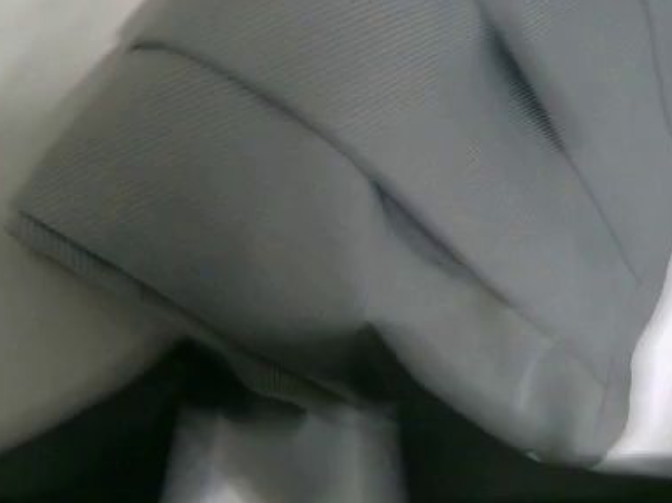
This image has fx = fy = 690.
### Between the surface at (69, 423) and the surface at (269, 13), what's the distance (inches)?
About 2.9 inches.

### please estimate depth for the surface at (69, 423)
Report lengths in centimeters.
It's roughly 8.9 centimeters from the lens.

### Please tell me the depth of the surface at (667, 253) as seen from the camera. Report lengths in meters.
Roughly 0.288 meters.

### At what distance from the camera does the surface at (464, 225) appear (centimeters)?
The surface at (464, 225) sits about 16.1 centimeters away.

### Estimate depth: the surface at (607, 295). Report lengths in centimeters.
I'd say 23.6 centimeters.

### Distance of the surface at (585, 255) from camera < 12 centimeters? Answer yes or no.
No.

